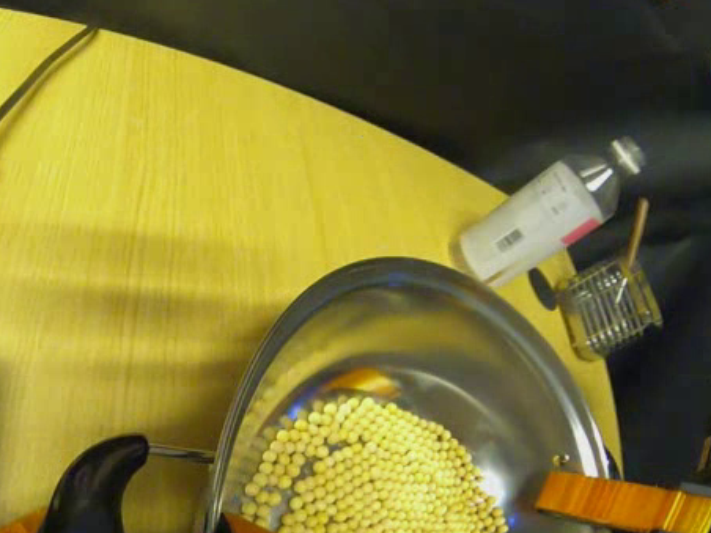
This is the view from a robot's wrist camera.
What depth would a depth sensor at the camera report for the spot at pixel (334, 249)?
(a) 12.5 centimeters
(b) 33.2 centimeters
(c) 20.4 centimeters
(b)
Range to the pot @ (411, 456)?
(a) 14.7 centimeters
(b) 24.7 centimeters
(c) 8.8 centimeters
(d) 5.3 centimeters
(b)
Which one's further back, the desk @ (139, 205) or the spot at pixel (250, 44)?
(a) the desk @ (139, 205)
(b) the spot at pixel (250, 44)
(b)
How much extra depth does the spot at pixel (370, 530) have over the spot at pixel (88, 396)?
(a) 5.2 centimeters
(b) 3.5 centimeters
(b)
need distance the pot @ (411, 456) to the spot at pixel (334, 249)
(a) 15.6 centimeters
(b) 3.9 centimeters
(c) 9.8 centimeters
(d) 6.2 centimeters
(a)
